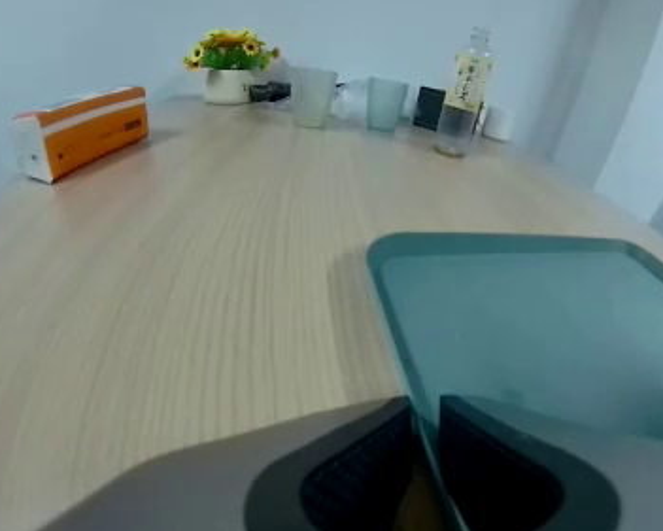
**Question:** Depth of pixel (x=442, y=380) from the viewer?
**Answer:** About 12 cm from the camera.

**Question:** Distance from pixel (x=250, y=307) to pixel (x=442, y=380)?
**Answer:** Estimated: 11 cm.

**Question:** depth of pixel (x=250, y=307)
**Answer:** I'd say 16 cm.

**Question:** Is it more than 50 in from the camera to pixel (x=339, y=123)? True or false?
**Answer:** False

